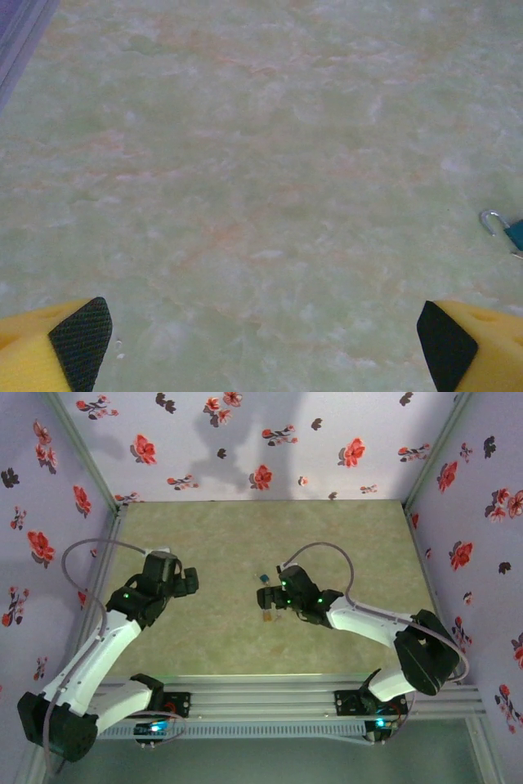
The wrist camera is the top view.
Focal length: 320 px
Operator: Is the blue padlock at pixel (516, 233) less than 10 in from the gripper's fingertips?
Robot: No.
